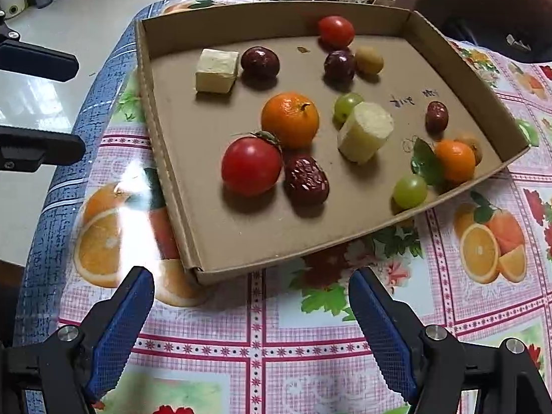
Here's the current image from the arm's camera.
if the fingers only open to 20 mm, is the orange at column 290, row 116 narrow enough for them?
no

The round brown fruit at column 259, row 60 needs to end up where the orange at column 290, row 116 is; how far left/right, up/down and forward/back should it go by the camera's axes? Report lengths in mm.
16 right, 51 down, 35 back

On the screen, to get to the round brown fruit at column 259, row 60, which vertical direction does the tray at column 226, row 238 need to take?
up

